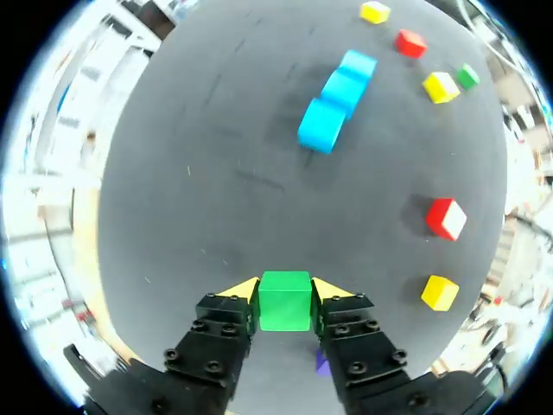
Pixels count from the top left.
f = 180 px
[INFO] depth reading for the green cube at column 284, row 302: 0.10 meters
[INFO] which nearer the spot at pixel column 205, row 238 or the spot at pixel column 369, row 172: The spot at pixel column 369, row 172
[INFO] the green cube at column 284, row 302 to the spot at pixel column 266, row 304 dist: 0.01 meters
[INFO] the spot at pixel column 144, row 249 depth from viewpoint: 0.19 meters
[INFO] nearer to lens (the spot at pixel column 394, row 164 / the spot at pixel column 187, row 205): The spot at pixel column 394, row 164
[INFO] the spot at pixel column 285, row 326 distance from lens: 0.10 meters
